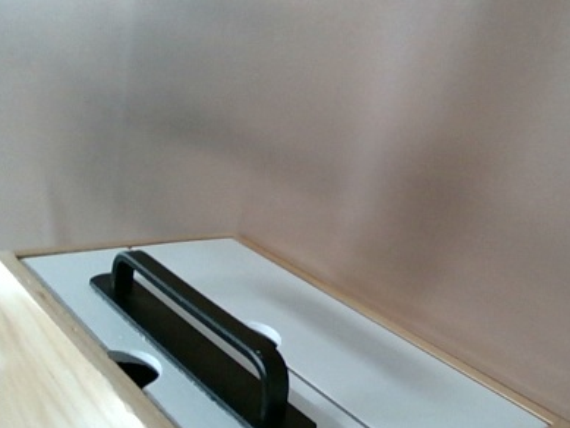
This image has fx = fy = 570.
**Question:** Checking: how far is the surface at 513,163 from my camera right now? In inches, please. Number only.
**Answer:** 13.1

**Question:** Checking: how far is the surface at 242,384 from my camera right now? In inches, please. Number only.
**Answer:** 11.4

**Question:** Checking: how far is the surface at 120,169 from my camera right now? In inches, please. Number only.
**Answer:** 28.9

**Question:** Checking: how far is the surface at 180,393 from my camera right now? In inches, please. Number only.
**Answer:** 11.2

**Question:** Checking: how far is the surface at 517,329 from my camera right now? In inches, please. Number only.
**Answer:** 13.1

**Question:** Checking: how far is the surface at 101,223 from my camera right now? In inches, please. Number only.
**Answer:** 30.9

